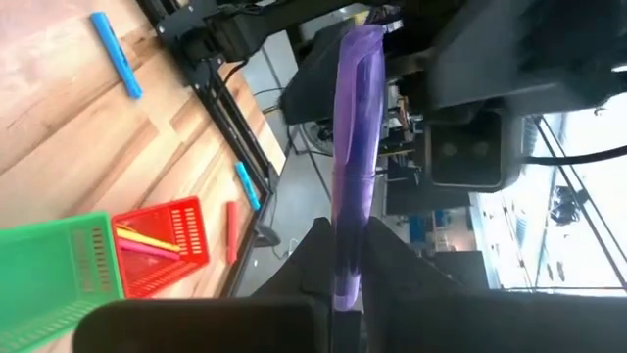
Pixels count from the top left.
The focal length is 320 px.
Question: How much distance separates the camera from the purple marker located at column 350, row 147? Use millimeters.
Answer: about 86 mm

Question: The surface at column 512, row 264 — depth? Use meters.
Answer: about 4.525 m

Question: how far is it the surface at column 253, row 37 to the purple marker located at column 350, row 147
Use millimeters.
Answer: about 512 mm

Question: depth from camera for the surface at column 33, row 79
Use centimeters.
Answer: about 36.7 cm

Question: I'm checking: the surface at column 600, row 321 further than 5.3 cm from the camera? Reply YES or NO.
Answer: NO

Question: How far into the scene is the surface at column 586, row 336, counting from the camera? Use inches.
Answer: about 1.4 in

